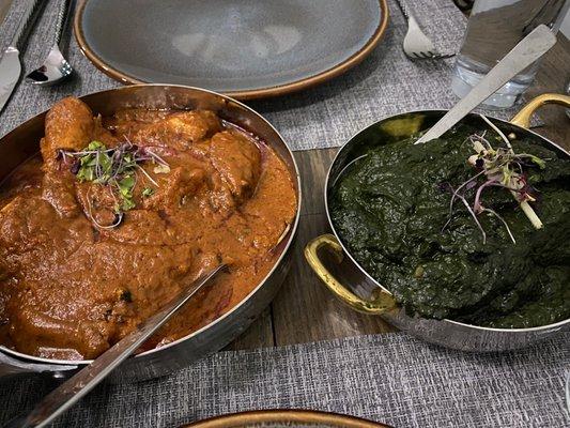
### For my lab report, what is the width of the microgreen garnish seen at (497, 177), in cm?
approx. 6.0 centimetres

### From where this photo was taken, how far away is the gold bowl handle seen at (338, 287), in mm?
approx. 433 millimetres

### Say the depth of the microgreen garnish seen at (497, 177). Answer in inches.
approx. 18.1 inches

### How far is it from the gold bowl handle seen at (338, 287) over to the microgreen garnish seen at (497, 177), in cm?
approx. 12.1 centimetres

